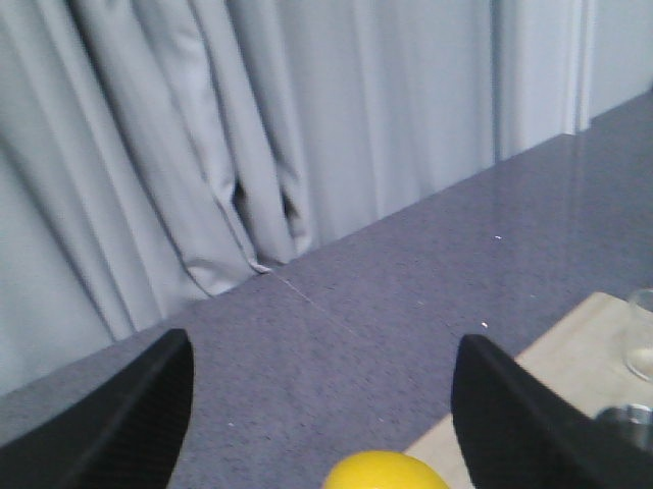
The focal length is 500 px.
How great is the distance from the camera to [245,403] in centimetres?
47.3

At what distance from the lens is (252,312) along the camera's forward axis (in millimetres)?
600

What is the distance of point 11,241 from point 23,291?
0.181 ft

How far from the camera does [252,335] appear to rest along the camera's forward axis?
0.562 meters

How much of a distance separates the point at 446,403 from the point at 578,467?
15.89 inches

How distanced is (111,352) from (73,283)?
89 mm

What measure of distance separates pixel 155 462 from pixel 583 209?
0.748m

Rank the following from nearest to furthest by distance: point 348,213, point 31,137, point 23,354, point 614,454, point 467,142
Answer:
1. point 614,454
2. point 31,137
3. point 23,354
4. point 348,213
5. point 467,142

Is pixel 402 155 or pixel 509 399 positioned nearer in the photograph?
pixel 509 399

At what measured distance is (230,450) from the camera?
1.408ft

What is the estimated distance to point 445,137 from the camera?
816 millimetres

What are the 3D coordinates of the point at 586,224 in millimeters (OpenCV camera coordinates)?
(350, 1, 685)

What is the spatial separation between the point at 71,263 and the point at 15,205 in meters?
0.091

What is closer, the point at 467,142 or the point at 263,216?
the point at 263,216

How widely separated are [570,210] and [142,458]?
74.5 centimetres

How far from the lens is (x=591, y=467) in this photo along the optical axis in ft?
0.221

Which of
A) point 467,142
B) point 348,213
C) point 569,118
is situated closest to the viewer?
point 348,213

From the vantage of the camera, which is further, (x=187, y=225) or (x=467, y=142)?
(x=467, y=142)

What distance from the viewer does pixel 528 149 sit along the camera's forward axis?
37.07 inches

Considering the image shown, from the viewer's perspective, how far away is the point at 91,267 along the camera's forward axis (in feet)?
1.815

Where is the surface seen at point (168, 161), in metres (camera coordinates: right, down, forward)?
(-0.168, -0.067, 0.536)

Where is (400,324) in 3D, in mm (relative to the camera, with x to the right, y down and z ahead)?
(80, 109, 547)

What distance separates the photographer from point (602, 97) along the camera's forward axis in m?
1.045
